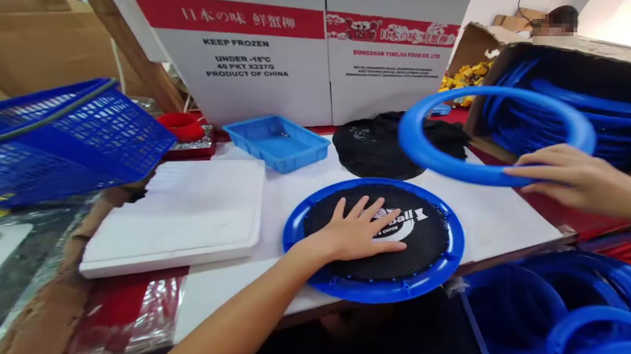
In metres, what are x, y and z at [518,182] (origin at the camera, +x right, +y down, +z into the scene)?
(0.247, 0.010, 0.259)

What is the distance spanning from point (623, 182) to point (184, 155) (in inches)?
47.50

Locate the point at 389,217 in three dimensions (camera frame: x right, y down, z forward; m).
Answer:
(0.126, 0.095, 0.432)

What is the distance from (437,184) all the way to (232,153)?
0.456m

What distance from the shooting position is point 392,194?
481 mm

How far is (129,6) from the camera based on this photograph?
50.5 cm

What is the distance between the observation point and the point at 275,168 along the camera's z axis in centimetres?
57.9

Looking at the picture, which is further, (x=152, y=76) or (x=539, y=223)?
(x=152, y=76)

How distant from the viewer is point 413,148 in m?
0.367

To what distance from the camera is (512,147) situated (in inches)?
22.05

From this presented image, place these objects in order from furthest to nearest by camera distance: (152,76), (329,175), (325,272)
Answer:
(152,76) > (329,175) > (325,272)

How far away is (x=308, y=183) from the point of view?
559mm

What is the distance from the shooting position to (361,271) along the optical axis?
0.359 metres

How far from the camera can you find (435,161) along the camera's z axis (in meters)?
0.332

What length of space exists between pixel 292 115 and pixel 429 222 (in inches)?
19.12

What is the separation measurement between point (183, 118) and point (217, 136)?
0.082 metres

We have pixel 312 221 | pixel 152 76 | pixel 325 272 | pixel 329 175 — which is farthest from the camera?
pixel 152 76

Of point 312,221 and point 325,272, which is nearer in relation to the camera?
point 325,272

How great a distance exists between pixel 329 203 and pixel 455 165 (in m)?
0.242

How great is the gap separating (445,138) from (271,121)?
43.3 centimetres

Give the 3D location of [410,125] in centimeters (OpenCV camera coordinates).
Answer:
(15.1, -11.2, 39.3)

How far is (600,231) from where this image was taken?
379mm
